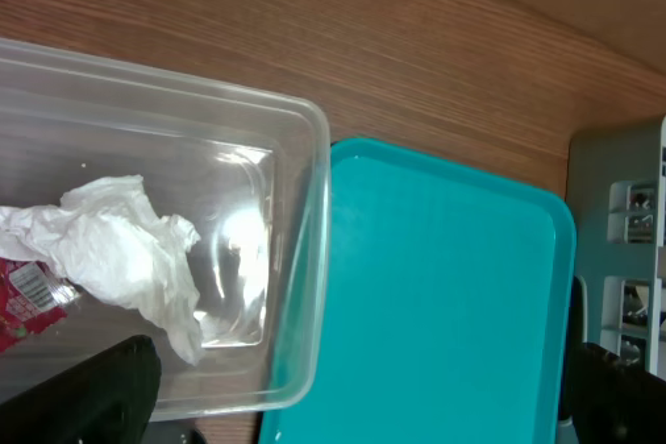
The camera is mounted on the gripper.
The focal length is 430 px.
How long is a straight line from the fingertips to the teal tray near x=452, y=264 (cm)? A rough figure will do. Say it as you would aloud.
Thirty-three centimetres

Along the tool's pointing axis, how far past the tip is the tissue (cm)? A rough figure will do. Say it as you would aloud.
Fifteen centimetres

sideways move needed to align with the tissue (cm)? A rough figure will do. Say it as you would aloud.
Left sixteen centimetres

